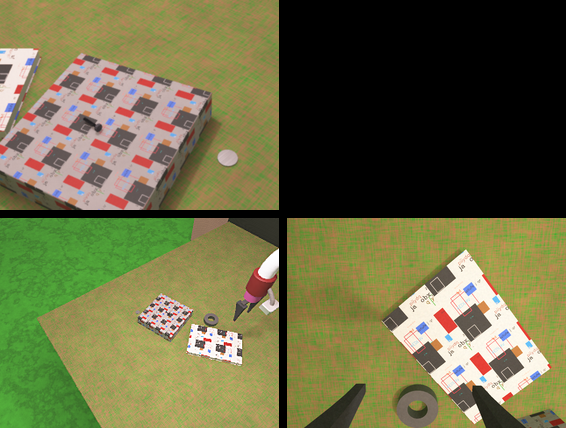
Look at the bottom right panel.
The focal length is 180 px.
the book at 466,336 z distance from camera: 26.8 cm
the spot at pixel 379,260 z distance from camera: 25.9 cm
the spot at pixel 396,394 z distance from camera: 29.9 cm
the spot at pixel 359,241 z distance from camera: 25.3 cm
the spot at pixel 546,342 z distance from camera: 29.2 cm
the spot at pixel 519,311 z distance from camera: 28.1 cm
